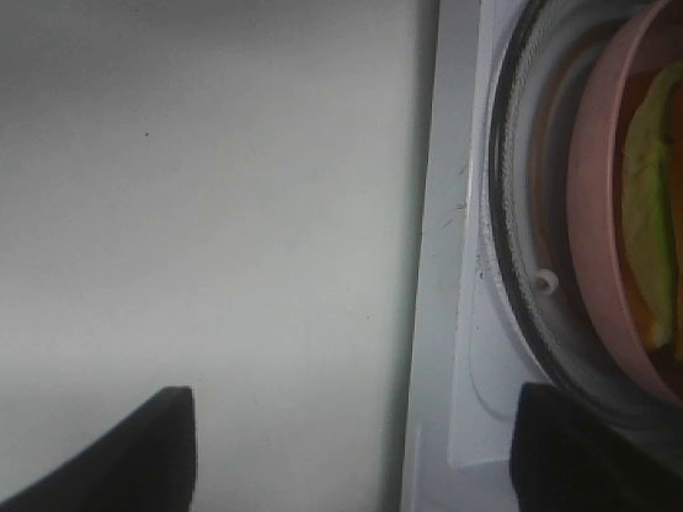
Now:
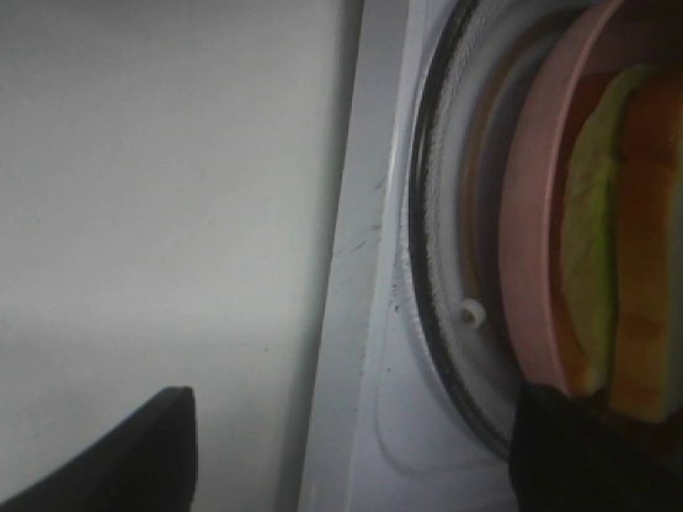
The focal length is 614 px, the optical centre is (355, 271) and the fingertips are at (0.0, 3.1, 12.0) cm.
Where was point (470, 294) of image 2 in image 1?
[544, 265]
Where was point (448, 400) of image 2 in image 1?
[531, 355]
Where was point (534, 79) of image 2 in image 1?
[588, 78]
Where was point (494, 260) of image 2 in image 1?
[563, 235]
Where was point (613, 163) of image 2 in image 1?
[662, 145]
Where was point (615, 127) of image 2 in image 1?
[662, 115]
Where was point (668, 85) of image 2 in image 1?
out of view
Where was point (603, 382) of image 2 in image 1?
[669, 336]
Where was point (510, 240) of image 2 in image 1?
[578, 212]
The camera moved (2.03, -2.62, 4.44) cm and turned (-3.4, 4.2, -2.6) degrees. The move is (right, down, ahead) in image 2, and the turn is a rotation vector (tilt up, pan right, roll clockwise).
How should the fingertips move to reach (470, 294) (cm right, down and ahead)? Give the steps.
Match in image 1: (544, 265)
Lens distortion: small
With the camera's turn undone = (544, 265) rotated by (3.4, -4.2, 2.6) degrees = (497, 236)
Parallax in y = 236 − 294 = -58 px
Pixels from centre = 236 − 271 = -35 px
Depth = (focal length × move down − pixels from centre × move ahead) ÷ parallax = (614 × (-2.62) − (-35) × 4.44) ÷ (-58) = (-1608.68 − (-155.4)) ÷ (-58) = -1453.28 ÷ (-58) = 25.1 cm
Right of the camera = (x − centre x) × depth ÷ focal length = (470 − 355) × 25.1 ÷ 614 = 4.7 cm
Down from the camera = (y − centre y) × depth ÷ focal length = (294 − 271) × 25.1 ÷ 614 = 0.9 cm
From the fingertips = (right, down, depth) − fingertips = (4.7, 0.9, 25.1) − (0.0, 3.1, 12.0) = (4.7, -2.2, 13.1) cm
If I closed now, would that point be between the fingertips? no
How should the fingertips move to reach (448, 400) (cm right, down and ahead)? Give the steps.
Match in image 1: (531, 355)
Lens distortion: small
With the camera's turn undone = (531, 355) rotated by (3.4, -4.2, 2.6) degrees = (479, 324)
Parallax in y = 324 − 400 = -76 px
Pixels from centre = 324 − 271 = 53 px
Depth = (focal length × move down − pixels from centre × move ahead) ÷ parallax = (614 × (-2.62) − 53 × 4.44) ÷ (-76) = (-1608.68 − 235.32) ÷ (-76) = -1844 ÷ (-76) = 24.3 cm
Right of the camera = (x − centre x) × depth ÷ focal length = (448 − 355) × 24.3 ÷ 614 = 3.7 cm
Down from the camera = (y − centre y) × depth ÷ focal length = (400 − 271) × 24.3 ÷ 614 = 5.1 cm
From the fingertips = (right, down, depth) − fingertips = (3.7, 5.1, 24.3) − (0.0, 3.1, 12.0) = (3.7, 2.0, 12.3) cm
If I closed now, would that point be between the fingertips? no
